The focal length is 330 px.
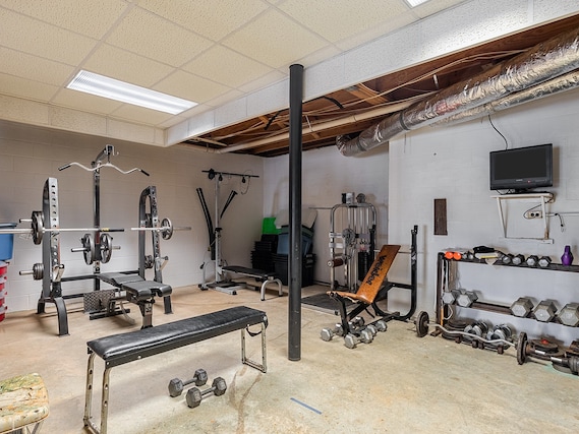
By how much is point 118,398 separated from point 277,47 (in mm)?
2995

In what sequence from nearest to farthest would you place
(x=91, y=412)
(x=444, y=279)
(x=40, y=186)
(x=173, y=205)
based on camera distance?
1. (x=91, y=412)
2. (x=444, y=279)
3. (x=40, y=186)
4. (x=173, y=205)

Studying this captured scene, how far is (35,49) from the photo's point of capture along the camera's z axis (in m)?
2.79

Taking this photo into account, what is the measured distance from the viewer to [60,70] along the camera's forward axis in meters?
3.19

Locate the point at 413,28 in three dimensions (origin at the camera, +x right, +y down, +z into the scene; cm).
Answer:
(92, -139, 242)

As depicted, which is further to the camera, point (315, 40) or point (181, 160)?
point (181, 160)

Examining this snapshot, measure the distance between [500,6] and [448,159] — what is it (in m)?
2.13

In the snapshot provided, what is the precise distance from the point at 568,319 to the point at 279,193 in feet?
17.8

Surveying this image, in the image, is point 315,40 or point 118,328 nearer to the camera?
point 315,40

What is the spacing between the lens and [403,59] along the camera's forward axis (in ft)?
8.15

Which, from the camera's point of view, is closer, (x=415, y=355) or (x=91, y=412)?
(x=91, y=412)

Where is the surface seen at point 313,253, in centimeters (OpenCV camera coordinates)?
(49, 73, 653)

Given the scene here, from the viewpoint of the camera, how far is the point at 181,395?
7.98 feet

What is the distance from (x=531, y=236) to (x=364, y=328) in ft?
6.46

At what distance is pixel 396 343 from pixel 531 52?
9.23ft

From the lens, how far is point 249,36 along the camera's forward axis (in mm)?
2567

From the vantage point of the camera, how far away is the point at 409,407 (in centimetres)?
226

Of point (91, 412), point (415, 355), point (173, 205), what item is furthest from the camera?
point (173, 205)

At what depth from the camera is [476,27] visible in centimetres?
212

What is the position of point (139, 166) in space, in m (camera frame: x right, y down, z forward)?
(-2.56, -0.87, 5.63)

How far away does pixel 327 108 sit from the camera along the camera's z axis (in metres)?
4.30

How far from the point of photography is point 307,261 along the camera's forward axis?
628cm

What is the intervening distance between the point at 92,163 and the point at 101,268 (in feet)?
5.47
